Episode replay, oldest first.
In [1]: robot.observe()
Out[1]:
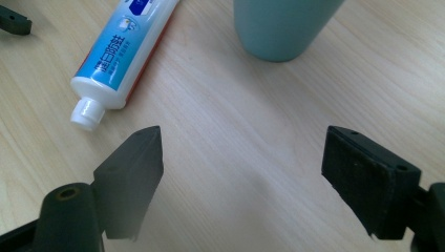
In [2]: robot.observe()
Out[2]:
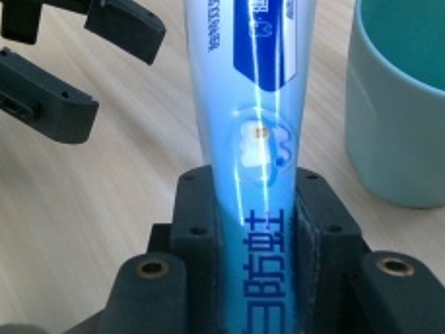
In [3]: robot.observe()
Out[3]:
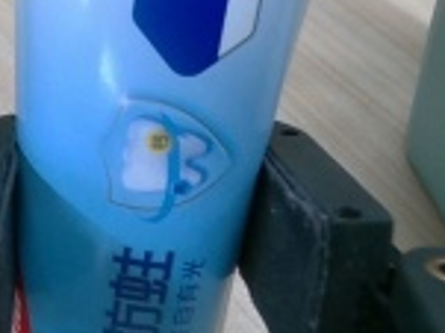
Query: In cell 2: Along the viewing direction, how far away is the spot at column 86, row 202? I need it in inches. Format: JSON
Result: {"value_in": 10}
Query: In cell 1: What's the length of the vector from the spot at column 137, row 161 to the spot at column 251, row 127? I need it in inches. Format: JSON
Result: {"value_in": 5}
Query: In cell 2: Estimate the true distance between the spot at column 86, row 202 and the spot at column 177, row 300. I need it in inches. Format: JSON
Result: {"value_in": 8}
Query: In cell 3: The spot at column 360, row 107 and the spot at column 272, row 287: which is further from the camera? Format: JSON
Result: {"value": "spot at column 360, row 107"}
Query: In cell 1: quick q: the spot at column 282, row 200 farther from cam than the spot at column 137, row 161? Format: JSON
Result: {"value": true}
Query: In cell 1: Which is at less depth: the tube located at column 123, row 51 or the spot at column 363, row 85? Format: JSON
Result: {"value": "tube located at column 123, row 51"}
